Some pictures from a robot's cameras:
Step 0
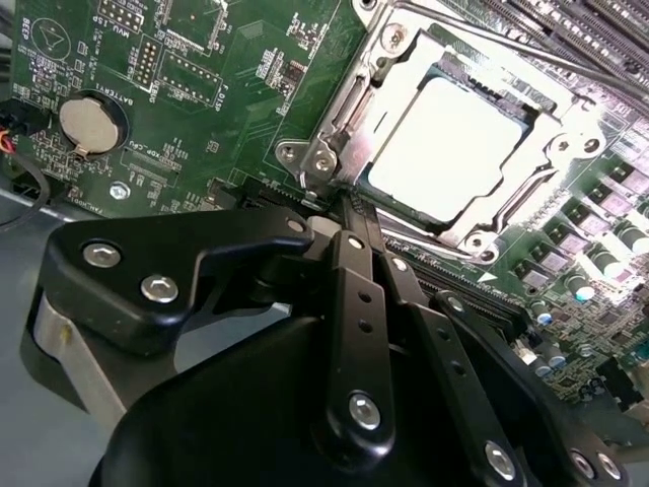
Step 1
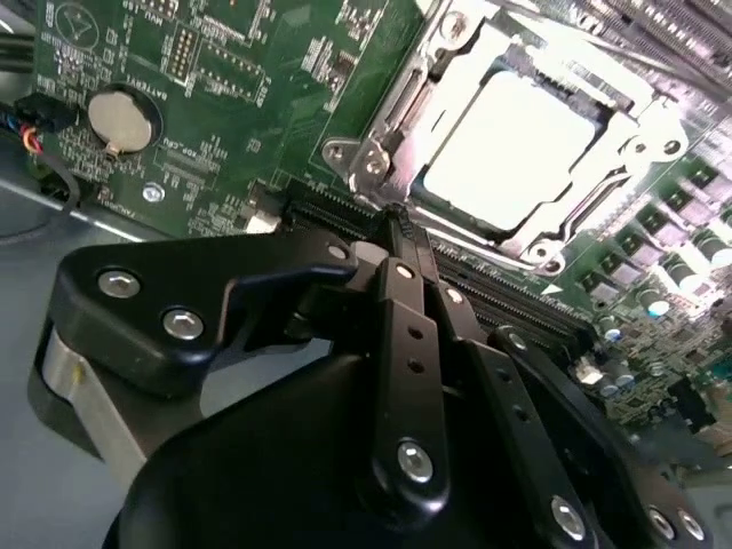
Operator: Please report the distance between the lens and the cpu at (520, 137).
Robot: 140 mm.
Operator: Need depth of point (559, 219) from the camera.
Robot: 159 mm.
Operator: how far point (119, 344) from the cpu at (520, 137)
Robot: 123 mm.
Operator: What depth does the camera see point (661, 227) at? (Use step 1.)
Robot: 158 mm.
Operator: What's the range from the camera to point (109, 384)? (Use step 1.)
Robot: 70 mm.
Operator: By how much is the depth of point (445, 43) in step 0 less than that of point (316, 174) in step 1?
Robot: 36 mm.
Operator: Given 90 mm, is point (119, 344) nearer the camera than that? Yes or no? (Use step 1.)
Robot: Yes.
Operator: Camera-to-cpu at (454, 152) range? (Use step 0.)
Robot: 140 mm.
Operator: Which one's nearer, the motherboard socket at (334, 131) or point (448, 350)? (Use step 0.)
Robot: Point (448, 350).
